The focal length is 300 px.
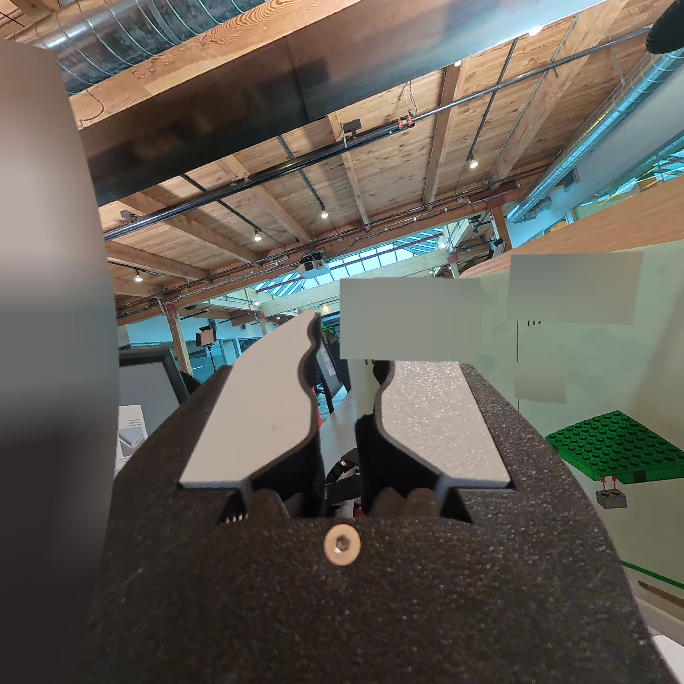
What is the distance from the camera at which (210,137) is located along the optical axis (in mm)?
1846

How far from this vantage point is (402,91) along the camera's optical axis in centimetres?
306.9

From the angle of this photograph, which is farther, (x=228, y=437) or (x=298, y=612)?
(x=228, y=437)

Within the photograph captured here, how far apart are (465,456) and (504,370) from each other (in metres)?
0.21

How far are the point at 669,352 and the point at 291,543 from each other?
210mm

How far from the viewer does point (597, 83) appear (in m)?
3.75

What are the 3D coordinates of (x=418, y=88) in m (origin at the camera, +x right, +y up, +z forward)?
(0.799, 2.661, 3.088)

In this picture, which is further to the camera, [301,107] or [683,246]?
[301,107]

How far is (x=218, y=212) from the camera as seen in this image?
447.9cm

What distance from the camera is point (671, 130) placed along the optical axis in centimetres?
336.8

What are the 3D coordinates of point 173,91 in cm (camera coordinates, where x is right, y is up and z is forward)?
(-103.4, 154.9, 184.8)

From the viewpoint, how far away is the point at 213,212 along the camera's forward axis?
14.702 ft

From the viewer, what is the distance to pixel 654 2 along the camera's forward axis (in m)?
2.76

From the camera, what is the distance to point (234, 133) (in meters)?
1.82

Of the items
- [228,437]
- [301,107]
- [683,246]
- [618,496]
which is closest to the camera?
[228,437]

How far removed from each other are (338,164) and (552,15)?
2.93 meters

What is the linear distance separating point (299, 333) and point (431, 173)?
216.17 inches

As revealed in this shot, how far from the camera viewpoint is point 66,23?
1339 mm

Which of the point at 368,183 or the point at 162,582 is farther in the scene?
the point at 368,183

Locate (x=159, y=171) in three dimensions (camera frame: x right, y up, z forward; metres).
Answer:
(-1.215, 1.143, 2.018)

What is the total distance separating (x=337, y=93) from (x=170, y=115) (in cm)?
105.4

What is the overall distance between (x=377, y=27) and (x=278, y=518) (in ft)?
7.81

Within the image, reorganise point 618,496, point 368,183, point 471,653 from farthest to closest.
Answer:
point 368,183, point 618,496, point 471,653
